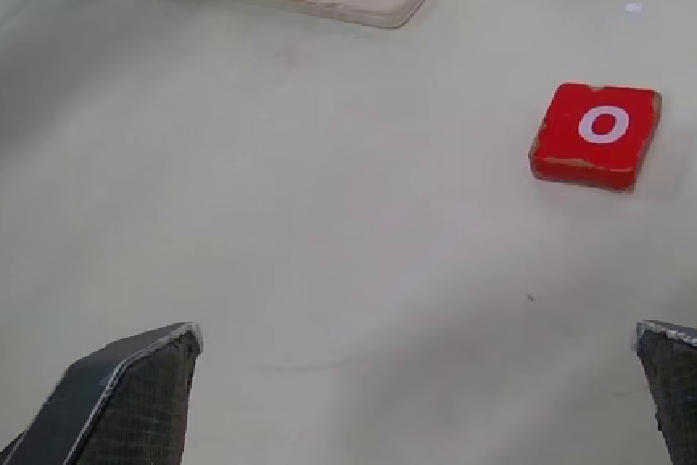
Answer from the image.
1. Swinging the camera to the right, is the block near (x=594, y=134) lost from view later or earlier than the middle of the current shot?
later
2. Dragging the block near (x=594, y=134) to the right in the image: toward the centre or away from the centre?
away from the centre
